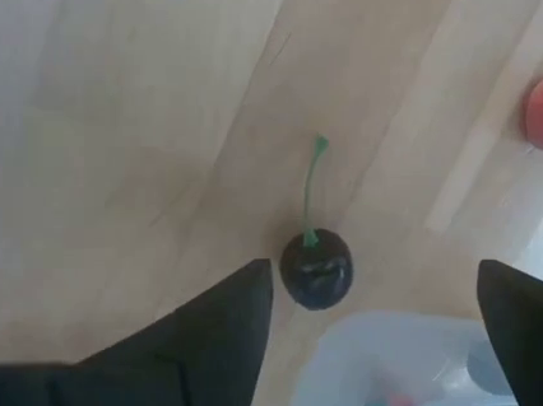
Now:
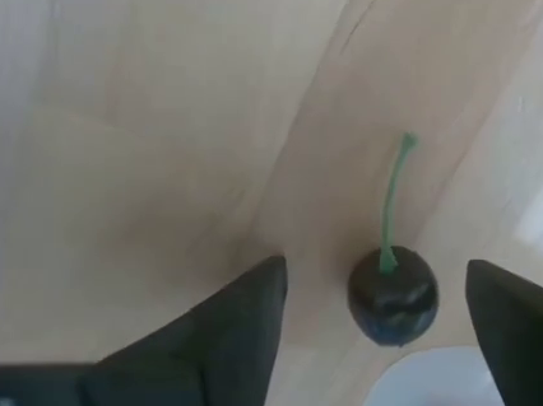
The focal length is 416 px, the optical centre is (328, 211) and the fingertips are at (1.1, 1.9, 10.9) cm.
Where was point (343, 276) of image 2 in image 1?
[278, 253]
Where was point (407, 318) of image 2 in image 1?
[326, 282]
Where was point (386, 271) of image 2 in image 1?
[309, 246]
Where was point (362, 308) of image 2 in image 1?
[293, 276]
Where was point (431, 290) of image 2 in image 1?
[349, 263]
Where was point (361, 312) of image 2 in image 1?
[291, 282]
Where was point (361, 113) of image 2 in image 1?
[286, 123]
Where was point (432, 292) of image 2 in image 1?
[350, 264]
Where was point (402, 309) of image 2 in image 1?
[321, 274]
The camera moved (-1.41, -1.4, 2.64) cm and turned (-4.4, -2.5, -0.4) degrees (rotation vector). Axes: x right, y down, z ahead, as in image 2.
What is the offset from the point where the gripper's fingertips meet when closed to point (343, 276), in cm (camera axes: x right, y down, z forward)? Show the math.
Match in image 1: (278, 253)
Lens distortion: small
Corrected for the turn = (278, 253) rotated by (4.4, 2.5, 0.4) degrees = (296, 221)
Parallax in y = 221 − 276 = -55 px
Pixels from centre = 221 − 211 = 10 px
Depth = (focal length × move down − pixels from centre × move ahead) ÷ parallax = (416 × (-1.4) − 10 × 2.64) ÷ (-55) = (-582.4 − 26.4) ÷ (-55) = -608.8 ÷ (-55) = 11.1 cm
Right of the camera = (x − centre x) × depth ÷ focal length = (343 − 328) × 11.1 ÷ 416 = 0.4 cm
Down from the camera = (y − centre y) × depth ÷ focal length = (276 − 211) × 11.1 ÷ 416 = 1.7 cm
From the fingertips = (right, down, depth) − fingertips = (0.4, 1.7, 11.1) − (1.1, 1.9, 10.9) = (-0.7, -0.2, 0.2) cm
Is that point where the fingertips would close? yes
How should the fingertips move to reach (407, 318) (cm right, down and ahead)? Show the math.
Match in image 1: (326, 282)
Lens distortion: small
Corrected for the turn = (326, 282) rotated by (4.4, 2.5, 0.4) degrees = (344, 250)
Parallax in y = 250 − 318 = -68 px
Pixels from centre = 250 − 211 = 39 px
Depth = (focal length × move down − pixels from centre × move ahead) ÷ parallax = (416 × (-1.4) − 39 × 2.64) ÷ (-68) = (-582.4 − 102.96) ÷ (-68) = -685.36 ÷ (-68) = 10.1 cm
Right of the camera = (x − centre x) × depth ÷ focal length = (407 − 328) × 10.1 ÷ 416 = 1.9 cm
Down from the camera = (y − centre y) × depth ÷ focal length = (318 − 211) × 10.1 ÷ 416 = 2.6 cm
From the fingertips = (right, down, depth) − fingertips = (1.9, 2.6, 10.1) − (1.1, 1.9, 10.9) = (0.8, 0.7, -0.8) cm
Is that point where the fingertips would close? yes
